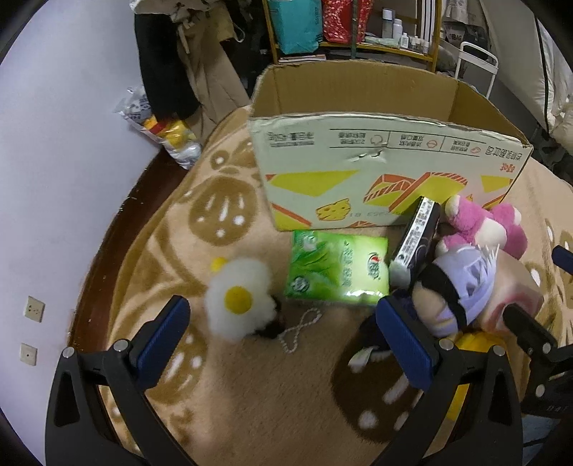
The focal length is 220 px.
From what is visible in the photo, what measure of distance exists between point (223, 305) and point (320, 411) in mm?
113

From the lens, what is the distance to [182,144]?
0.843 metres

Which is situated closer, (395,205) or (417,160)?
(417,160)

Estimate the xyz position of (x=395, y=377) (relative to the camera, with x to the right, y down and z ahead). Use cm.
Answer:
(8.7, 11.1, 12.7)

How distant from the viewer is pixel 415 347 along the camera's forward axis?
6.4cm

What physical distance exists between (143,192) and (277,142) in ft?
3.405

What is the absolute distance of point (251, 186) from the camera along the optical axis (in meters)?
0.256

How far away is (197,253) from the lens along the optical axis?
22.1 cm

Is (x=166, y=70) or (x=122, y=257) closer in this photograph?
(x=166, y=70)

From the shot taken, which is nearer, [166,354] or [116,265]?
[166,354]

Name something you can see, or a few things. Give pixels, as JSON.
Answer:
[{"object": "small bead chain", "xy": [298, 327]}]

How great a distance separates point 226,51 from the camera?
0.642m

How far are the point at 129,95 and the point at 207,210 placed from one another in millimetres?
844

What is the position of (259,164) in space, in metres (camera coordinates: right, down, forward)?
(-0.016, -0.045, 0.138)

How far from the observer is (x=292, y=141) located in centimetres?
12.4

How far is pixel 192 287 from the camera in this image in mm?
202

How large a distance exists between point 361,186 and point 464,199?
0.319 ft

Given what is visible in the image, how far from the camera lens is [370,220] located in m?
0.182
